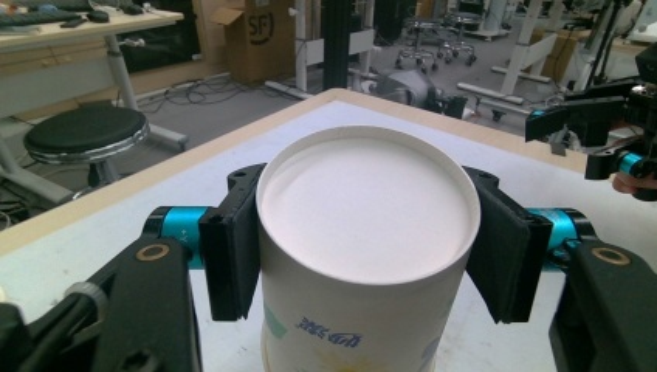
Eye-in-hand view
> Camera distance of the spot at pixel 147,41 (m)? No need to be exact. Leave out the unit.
2.30
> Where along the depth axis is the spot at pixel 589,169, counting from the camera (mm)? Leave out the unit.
253
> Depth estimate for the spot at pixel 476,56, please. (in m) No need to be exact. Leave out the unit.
3.65
